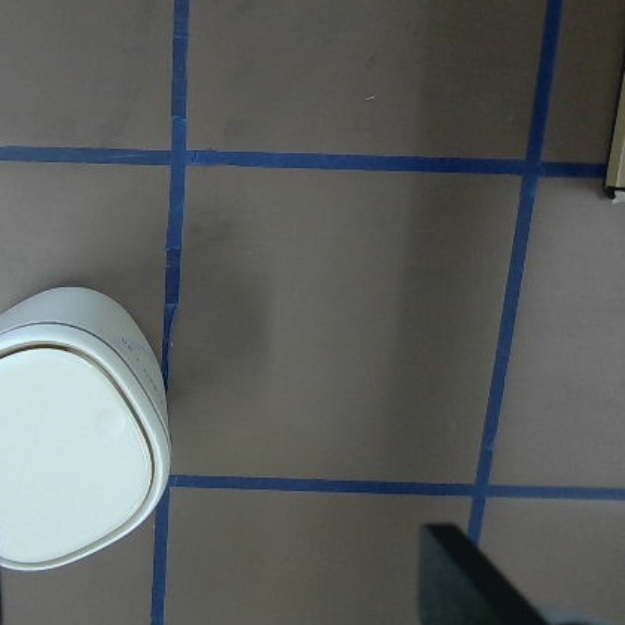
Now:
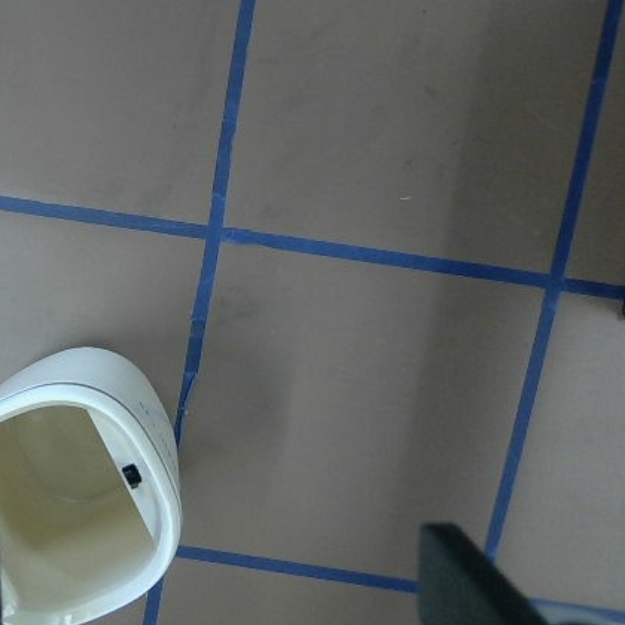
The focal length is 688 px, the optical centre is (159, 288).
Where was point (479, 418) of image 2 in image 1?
[467, 316]
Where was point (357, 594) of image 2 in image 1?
[361, 502]
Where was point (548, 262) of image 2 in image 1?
[523, 148]
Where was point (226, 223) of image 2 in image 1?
[190, 146]
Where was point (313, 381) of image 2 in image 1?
[295, 298]
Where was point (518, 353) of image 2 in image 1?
[500, 245]
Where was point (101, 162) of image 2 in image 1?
[52, 97]
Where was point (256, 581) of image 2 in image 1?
[260, 501]
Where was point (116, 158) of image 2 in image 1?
[67, 91]
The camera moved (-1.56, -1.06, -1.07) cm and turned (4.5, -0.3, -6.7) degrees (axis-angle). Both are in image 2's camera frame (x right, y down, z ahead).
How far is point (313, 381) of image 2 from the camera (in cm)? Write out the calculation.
In image 1: (295, 298)
Lens distortion: small
Corrected for the turn = (295, 298) rotated by (-4.5, 0.3, 6.7) degrees = (294, 368)
Shift in x = 294 - 313 = -19 px
Pixels from centre = 294 - 159 = 135 px
Depth = (focal length * move right - pixels from centre * move ahead) / shift = (688 * (-1.56) - 135 * (-1.07)) / (-19) = (-1073.28 - (-144.45)) / (-19) = -928.83 / (-19) = 48.9 cm
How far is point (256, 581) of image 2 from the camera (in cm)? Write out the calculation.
In image 1: (260, 501)
Lens distortion: small
Corrected for the turn = (260, 501) rotated by (-4.5, 0.3, 6.7) degrees = (237, 573)
Shift in x = 237 - 256 = -19 px
Pixels from centre = 237 - 159 = 78 px
Depth = (focal length * move right - pixels from centre * move ahead) / shift = (688 * (-1.56) - 78 * (-1.07)) / (-19) = (-1073.28 - (-83.46)) / (-19) = -989.82 / (-19) = 52.1 cm
